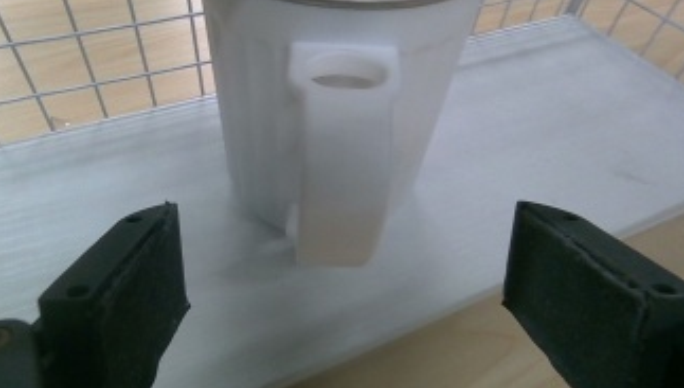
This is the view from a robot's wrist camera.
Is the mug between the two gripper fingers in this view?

Yes, it is.

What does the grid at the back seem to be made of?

It seems to be made of metal wire.

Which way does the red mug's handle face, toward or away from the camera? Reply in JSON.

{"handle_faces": "toward the camera", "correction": "the mug is white, not red"}

Camera-to-white mug at (344,83) range? Answer in m.

0.114 meters

The surface at (668,306) and the white mug at (344,83): distance? Answer in m.

0.077 meters

In terms of distance from the camera, does the surface at (274,302) exceed the surface at (390,115)? Answer yes or no.

yes

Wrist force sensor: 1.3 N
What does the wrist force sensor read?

1.3 N

